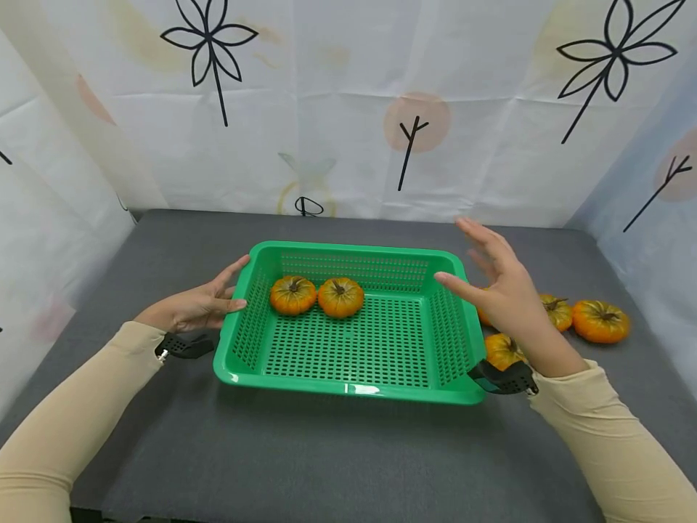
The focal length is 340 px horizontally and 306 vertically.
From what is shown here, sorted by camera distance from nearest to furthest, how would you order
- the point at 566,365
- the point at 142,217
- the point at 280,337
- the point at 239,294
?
the point at 566,365, the point at 239,294, the point at 280,337, the point at 142,217

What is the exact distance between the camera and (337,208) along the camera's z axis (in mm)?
754

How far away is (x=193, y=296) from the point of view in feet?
1.462

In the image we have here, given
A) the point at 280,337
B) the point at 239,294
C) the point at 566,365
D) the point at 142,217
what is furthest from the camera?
the point at 142,217

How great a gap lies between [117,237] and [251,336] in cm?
44.3

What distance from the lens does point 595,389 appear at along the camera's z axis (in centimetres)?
32.4

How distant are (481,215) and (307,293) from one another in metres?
0.429

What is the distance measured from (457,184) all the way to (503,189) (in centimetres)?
8.8

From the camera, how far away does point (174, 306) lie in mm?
425

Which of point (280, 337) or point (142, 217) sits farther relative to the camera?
point (142, 217)

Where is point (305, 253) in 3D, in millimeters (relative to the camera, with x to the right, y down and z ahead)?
(-78, -15, 602)

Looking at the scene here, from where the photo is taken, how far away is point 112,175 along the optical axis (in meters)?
0.662

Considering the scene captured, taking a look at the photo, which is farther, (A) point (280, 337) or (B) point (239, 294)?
(A) point (280, 337)

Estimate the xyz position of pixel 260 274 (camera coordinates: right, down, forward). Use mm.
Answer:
(-148, 25, 555)

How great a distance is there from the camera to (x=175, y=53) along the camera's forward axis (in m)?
0.487

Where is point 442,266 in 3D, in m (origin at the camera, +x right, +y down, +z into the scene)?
(0.152, 0.009, 0.573)

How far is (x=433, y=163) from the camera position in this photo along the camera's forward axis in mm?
667

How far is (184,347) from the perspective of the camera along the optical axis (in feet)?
1.355

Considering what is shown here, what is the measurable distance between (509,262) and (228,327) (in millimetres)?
354

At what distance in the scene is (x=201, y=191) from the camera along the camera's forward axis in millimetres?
702

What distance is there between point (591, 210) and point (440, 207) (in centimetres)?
34.0

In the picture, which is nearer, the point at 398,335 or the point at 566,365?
the point at 566,365

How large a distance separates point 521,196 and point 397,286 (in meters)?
0.330
